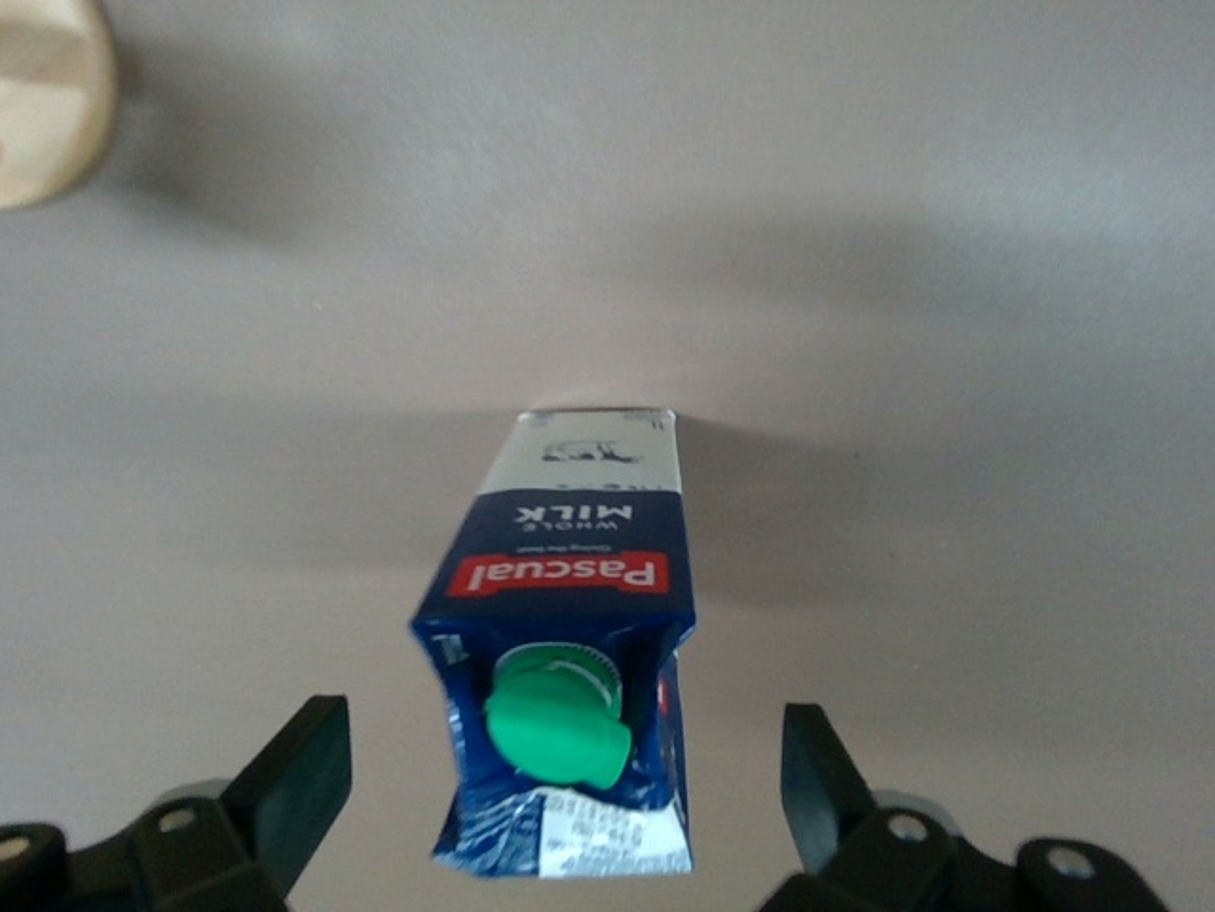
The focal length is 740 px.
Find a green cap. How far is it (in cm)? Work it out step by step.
Pixel: (555, 702)
Edges: (559, 643), (559, 783)
Size in pixels = 783 - 643 = 140 px
Physical size ≈ 3.4 cm
Distance from the camera = focal length × physical size / size in pixels = 740 × 3.4 / 140 = 18.0 cm
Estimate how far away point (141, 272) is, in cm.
34.0
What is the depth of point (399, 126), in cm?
31.6
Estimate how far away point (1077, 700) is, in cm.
40.0
